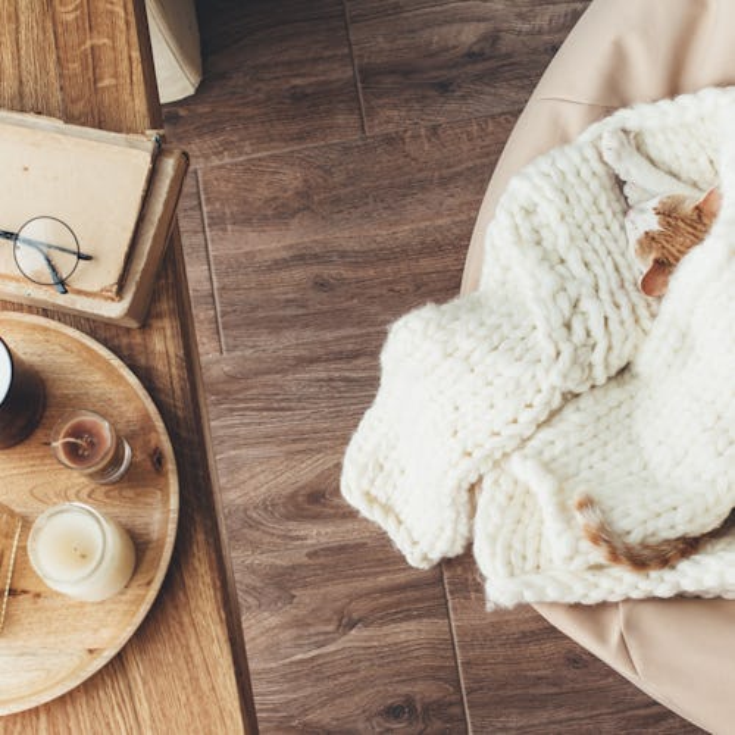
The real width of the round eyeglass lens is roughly 50 mm.
